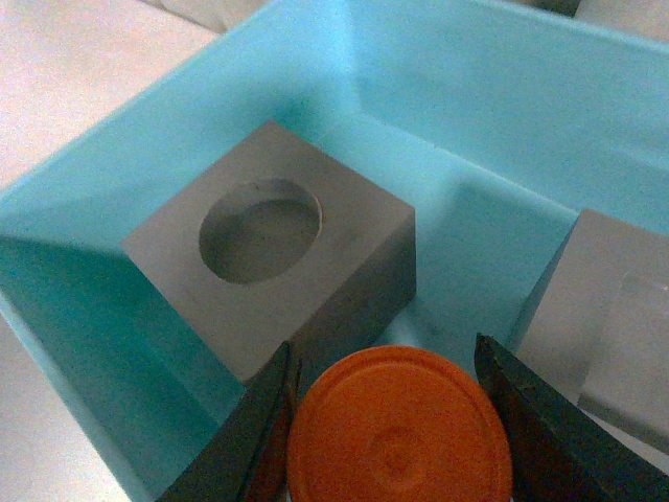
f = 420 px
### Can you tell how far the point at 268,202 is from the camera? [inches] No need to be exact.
7 in

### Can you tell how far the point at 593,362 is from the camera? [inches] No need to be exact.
5 in

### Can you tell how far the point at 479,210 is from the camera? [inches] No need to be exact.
10 in

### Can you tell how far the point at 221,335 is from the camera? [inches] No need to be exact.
6 in

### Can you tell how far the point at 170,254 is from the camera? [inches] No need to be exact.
7 in

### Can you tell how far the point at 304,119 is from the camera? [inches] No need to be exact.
11 in

